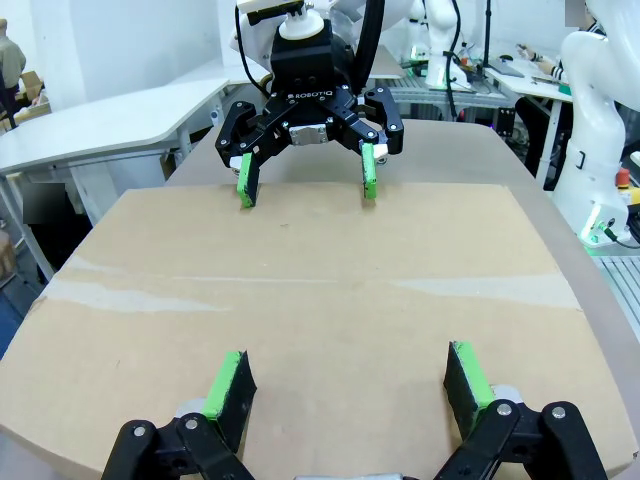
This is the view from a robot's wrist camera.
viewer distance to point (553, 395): 12 centimeters
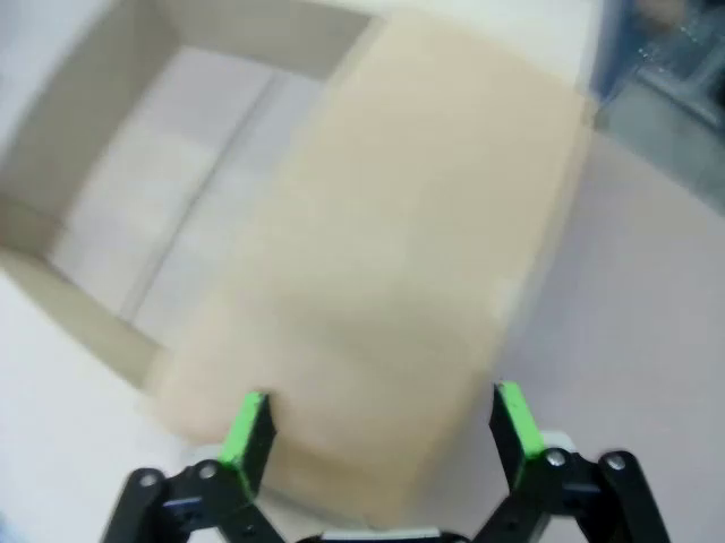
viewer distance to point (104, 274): 30 centimeters
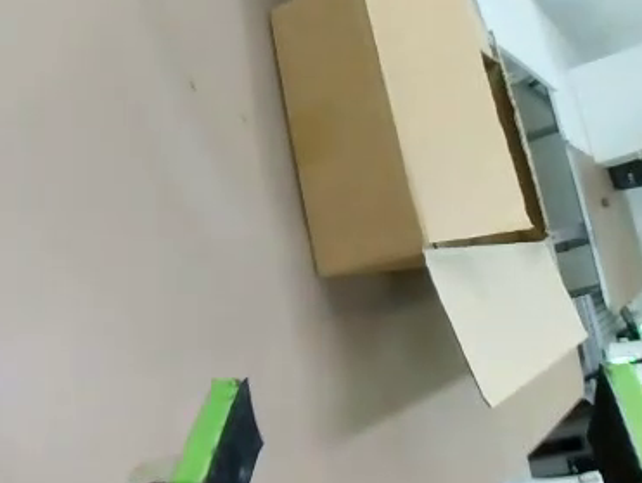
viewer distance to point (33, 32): 34 centimeters
